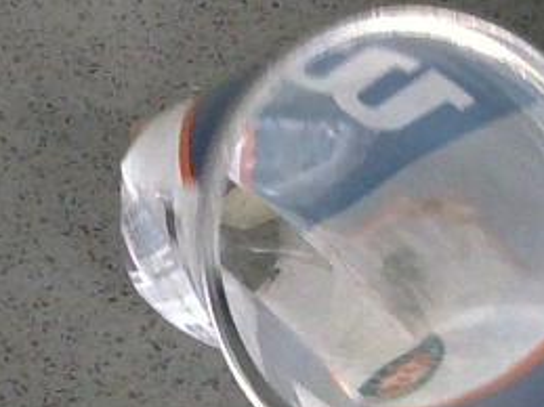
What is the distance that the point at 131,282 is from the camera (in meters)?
0.330

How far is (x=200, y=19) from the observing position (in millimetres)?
332

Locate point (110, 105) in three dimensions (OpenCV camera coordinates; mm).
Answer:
(-64, -39, 327)

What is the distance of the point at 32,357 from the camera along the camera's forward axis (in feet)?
1.065

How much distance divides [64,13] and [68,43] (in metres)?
0.012

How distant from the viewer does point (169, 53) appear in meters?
0.330

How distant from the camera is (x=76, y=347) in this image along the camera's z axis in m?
0.327

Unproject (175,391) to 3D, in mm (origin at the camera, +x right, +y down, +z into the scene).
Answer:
(-39, 74, 333)

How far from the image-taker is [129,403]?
0.330 metres

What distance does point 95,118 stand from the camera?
0.327 metres

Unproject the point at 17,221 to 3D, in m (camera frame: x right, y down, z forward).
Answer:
(-0.100, 0.007, 0.323)

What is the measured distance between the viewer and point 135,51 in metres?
0.328

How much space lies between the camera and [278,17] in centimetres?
33.6
